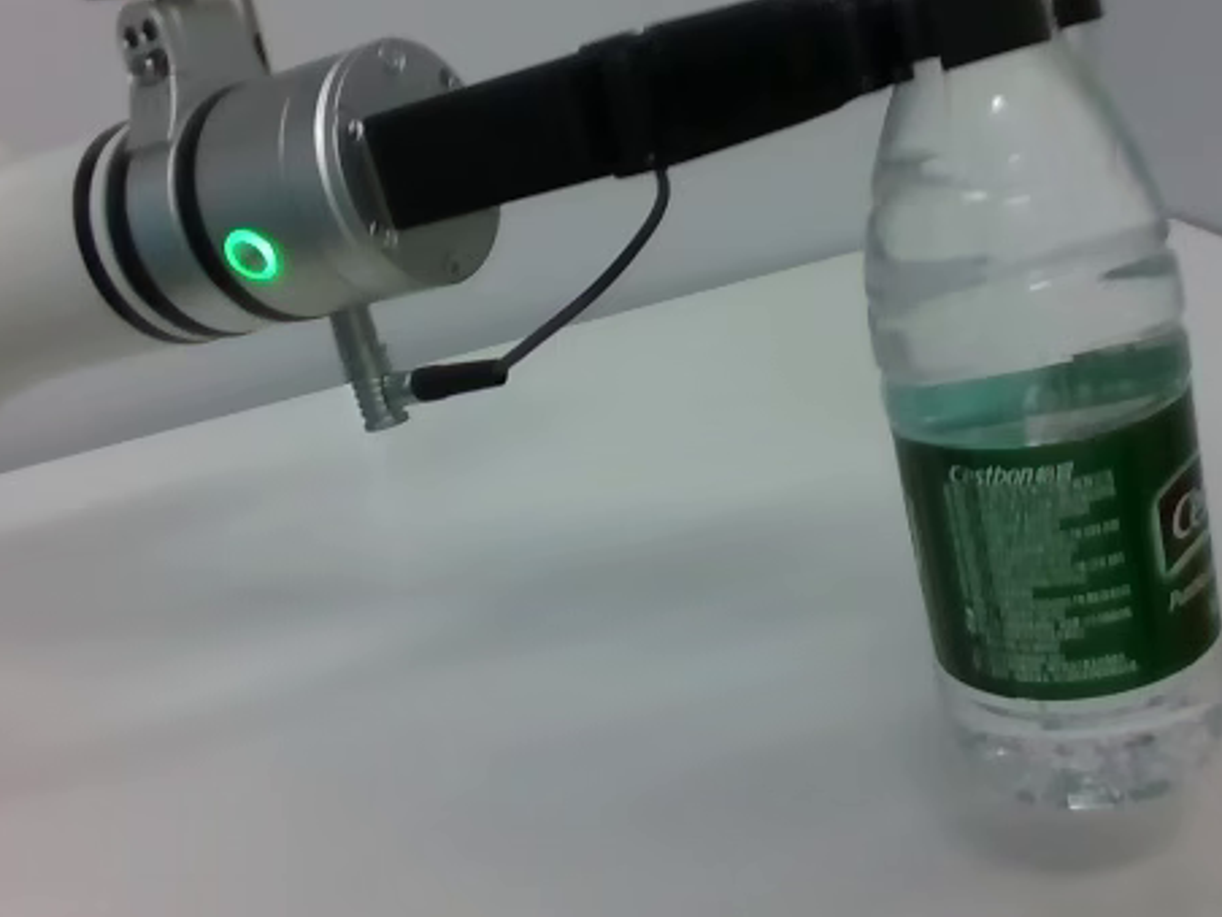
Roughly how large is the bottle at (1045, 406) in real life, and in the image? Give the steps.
Physical size ~ 14.8 cm
Edge pixels: (979, 63), (1122, 801)
Size in pixels = sqrt((1122 - 979)**2 + (801 - 63)**2) = 752 px
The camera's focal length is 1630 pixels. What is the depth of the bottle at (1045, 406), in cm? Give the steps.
Depth = focal length * physical size / size in pixels = 1630 * 14.8 / 752 = 32.1 cm
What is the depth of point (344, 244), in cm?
33.1
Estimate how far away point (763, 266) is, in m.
0.841
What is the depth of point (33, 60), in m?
0.722
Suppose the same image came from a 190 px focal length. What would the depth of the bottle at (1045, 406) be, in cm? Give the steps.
Depth = focal length * physical size / size in pixels = 190 * 14.8 / 752 = 3.7 cm
